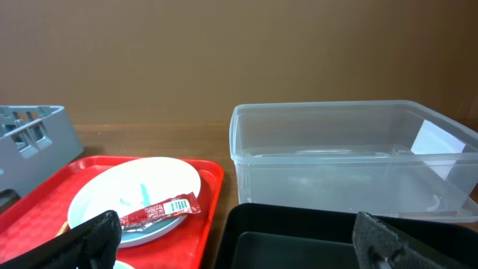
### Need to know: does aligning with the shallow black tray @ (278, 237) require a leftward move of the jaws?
No

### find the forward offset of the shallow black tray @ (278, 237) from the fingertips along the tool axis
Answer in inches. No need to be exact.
Around 6 inches forward.

